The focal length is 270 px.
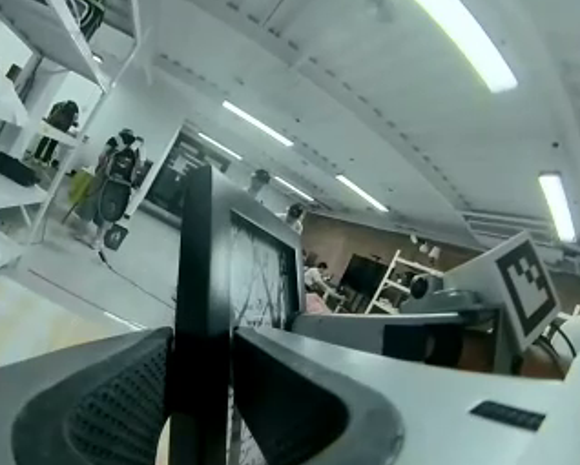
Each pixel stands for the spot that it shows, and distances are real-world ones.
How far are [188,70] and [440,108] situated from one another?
3700 millimetres

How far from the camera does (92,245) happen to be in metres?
2.70

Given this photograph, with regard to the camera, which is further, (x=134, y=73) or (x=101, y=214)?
(x=134, y=73)

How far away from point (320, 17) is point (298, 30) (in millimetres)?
321

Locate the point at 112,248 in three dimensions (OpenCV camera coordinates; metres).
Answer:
(-2.211, 0.256, 3.007)

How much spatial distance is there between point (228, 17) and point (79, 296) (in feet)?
9.76

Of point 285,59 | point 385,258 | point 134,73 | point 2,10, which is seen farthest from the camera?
point 385,258

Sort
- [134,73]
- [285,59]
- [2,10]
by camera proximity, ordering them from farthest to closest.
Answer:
[134,73] → [285,59] → [2,10]

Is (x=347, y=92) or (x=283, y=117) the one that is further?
(x=283, y=117)

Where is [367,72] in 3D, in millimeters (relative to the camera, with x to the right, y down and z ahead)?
(834, -1534, 2540)

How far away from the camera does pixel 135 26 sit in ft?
3.98

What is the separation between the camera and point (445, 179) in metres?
3.93

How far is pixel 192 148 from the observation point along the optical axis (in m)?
4.70

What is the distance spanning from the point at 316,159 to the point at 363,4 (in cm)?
337.8

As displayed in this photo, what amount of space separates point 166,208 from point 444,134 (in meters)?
4.43

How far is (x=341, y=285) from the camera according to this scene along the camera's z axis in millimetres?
5756

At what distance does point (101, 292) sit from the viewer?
205.8cm

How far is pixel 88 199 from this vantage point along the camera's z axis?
8.492ft

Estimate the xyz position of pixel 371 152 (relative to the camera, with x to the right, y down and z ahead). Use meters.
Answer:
(1.244, -1.168, 4.158)

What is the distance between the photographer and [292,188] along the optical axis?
5.24m

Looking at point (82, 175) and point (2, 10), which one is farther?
point (82, 175)

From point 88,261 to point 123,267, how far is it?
1.632 ft

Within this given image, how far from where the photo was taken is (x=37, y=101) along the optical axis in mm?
1238
